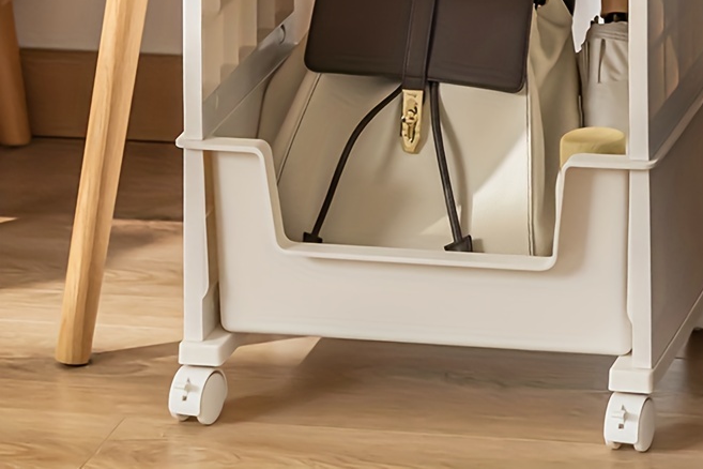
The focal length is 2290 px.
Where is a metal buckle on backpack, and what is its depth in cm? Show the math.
Location: (411, 120)
Opposite edges: (410, 152), (413, 90)
Size in the image = √((413 − 410)² + (152 − 90)²) = 62 px
Physical size ≈ 5.1 cm
Distance from the camera = focal length × physical size / size in the image = 2290 × 5.1 / 62 = 188.4 cm
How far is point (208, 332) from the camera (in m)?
1.89
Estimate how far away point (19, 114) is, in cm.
245.1
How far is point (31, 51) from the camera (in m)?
2.49
